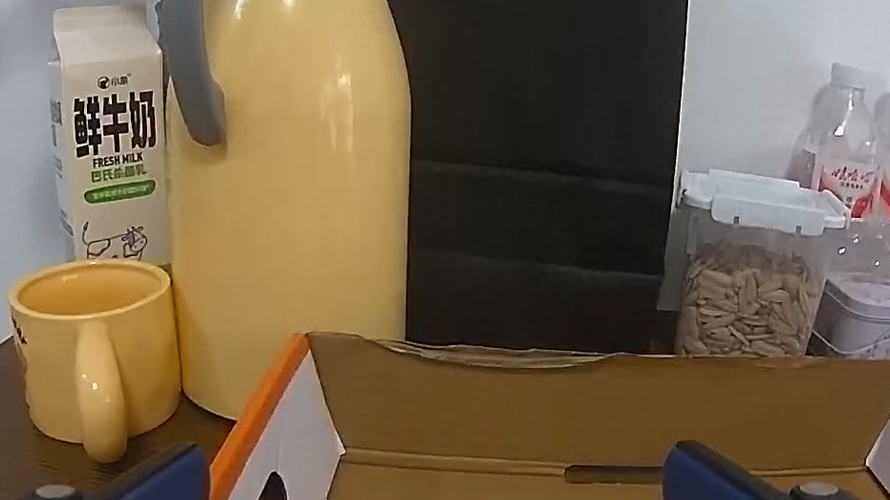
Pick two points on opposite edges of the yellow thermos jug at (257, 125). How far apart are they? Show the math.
Real span ≈ 13.0 cm
Opposite edges: (168, 130), (409, 117)
Span in the image = √((409 − 168)² + (130 − 117)²) = 241 px
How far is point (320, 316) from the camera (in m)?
0.374
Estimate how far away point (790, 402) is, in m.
0.332
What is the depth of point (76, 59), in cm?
41.2
